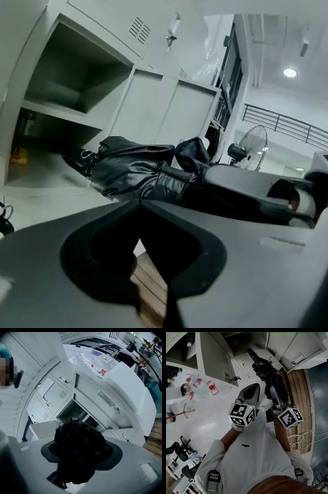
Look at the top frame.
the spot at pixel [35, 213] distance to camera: 11.2 in
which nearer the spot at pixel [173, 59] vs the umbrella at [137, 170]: the umbrella at [137, 170]
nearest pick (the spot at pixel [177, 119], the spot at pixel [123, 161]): the spot at pixel [123, 161]
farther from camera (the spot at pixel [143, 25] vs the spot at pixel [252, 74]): the spot at pixel [252, 74]
